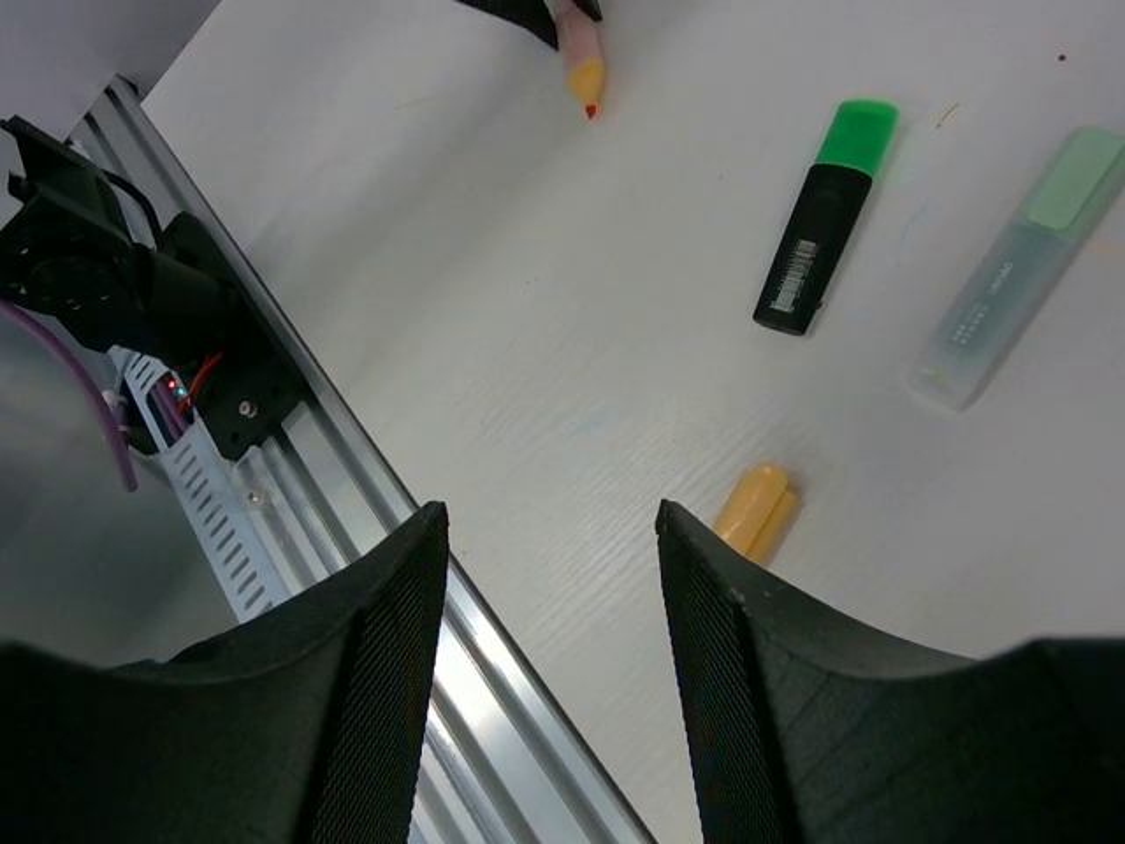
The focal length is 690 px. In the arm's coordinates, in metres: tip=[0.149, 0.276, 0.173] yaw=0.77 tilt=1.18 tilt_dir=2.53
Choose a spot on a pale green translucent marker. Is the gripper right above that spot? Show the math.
Pale green translucent marker: at (1002, 298)
Going straight down, the gripper lands at: (713, 568)
Offset right in the picture ≈ 0.119 m
Offset up in the picture ≈ 0.094 m
Picture right, in the arm's axes = (cos(yaw), sin(yaw)) = (cos(0.77), sin(0.77)) = (0.718, 0.696)
Picture up, in the arm's axes = (-sin(yaw), cos(yaw)) = (-0.696, 0.718)
Move = offset right × picture right + offset up × picture up = 0.119 × (0.718, 0.696) + 0.094 × (-0.696, 0.718) = (0.020, 0.150) m
Target = tip + move = (0.149, 0.276) + (0.020, 0.150) = (0.169, 0.426) m
Length of the move = √(0.020² + 0.150²) = 0.151 m
Lined up (within 0.02 m)? 0.151 ≥ 0.02, so no
